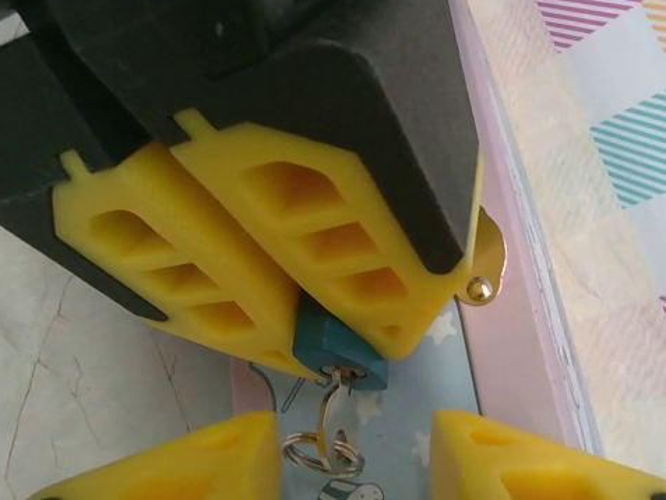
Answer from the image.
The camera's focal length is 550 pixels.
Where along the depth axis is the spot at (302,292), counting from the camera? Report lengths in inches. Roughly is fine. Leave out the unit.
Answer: 4
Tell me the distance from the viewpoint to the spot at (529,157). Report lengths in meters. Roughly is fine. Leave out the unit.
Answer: 0.41
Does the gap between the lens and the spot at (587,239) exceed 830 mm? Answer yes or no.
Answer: no
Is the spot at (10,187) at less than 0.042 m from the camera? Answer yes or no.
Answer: no
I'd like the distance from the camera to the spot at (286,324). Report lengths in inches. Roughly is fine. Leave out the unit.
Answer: 4
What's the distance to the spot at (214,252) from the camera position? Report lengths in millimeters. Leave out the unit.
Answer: 77
